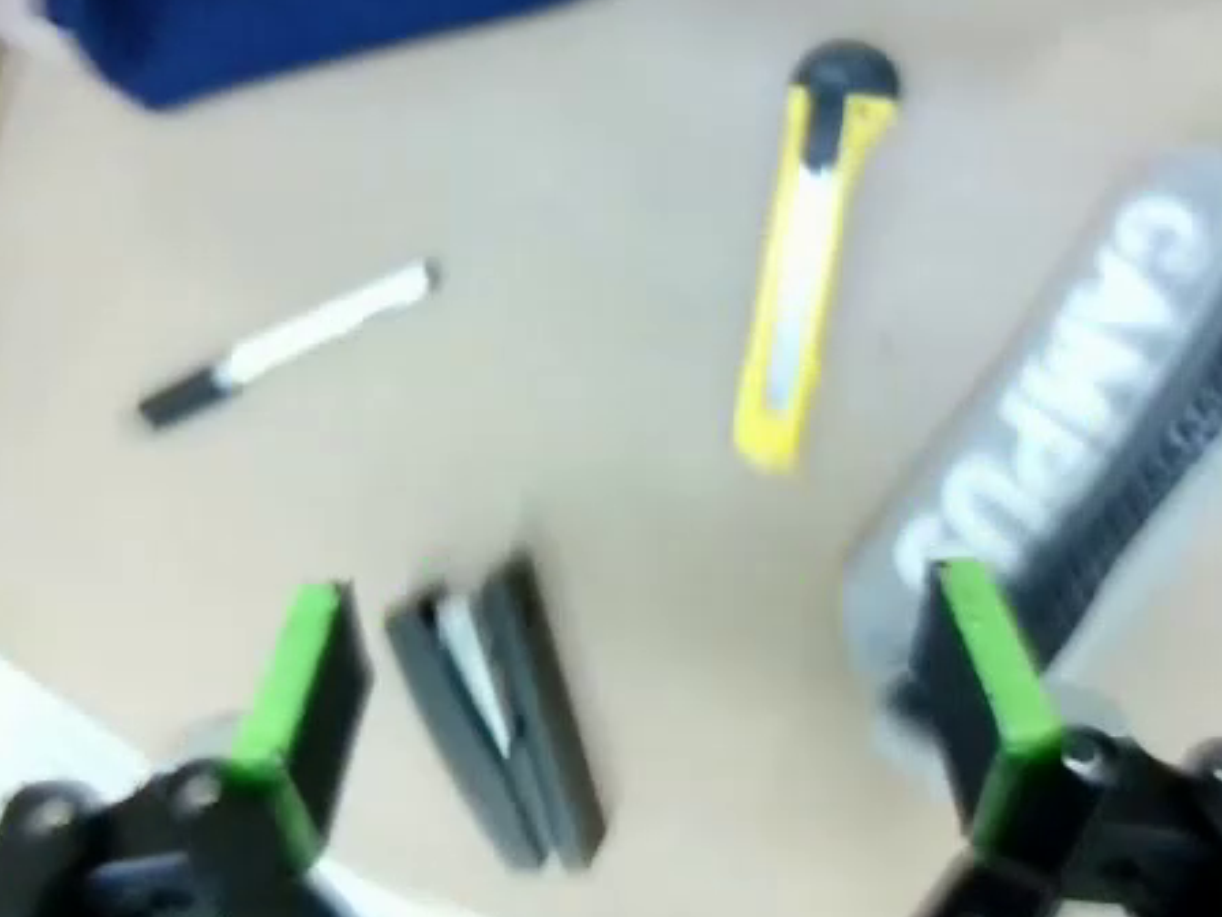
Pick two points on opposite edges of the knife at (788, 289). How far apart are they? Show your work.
Real size ≈ 14.6 cm
Edges: (742, 454), (859, 42)
Apparent size = √((859 − 742)² + (454 − 42)²) = 428 px
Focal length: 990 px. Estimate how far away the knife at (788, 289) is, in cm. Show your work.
Distance = focal length × real size / apparent size = 990 × 14.6 / 428 = 33.8 cm
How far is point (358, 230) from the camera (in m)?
0.361
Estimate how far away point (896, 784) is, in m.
0.338
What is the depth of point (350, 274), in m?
0.363
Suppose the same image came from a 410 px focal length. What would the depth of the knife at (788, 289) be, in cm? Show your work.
Distance = focal length × real size / apparent size = 410 × 14.6 / 428 = 14.0 cm
